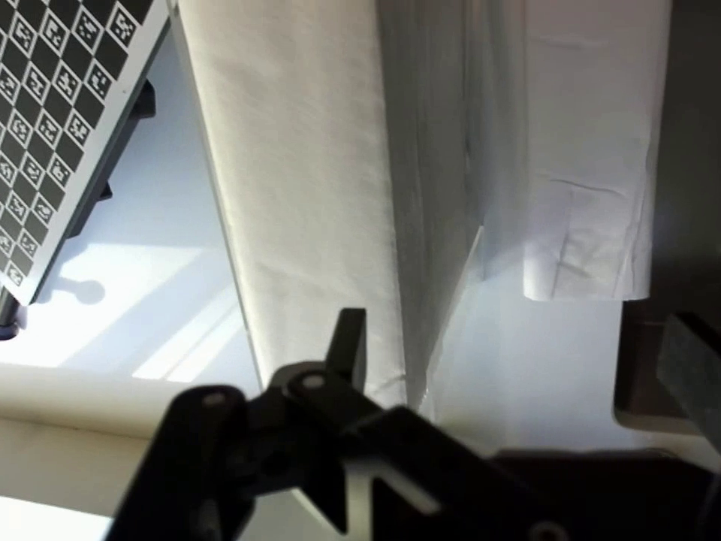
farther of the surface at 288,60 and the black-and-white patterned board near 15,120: black-and-white patterned board near 15,120
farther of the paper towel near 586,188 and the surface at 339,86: paper towel near 586,188
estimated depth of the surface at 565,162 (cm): 36
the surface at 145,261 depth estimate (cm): 53
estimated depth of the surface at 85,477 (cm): 64
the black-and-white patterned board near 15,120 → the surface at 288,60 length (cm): 27
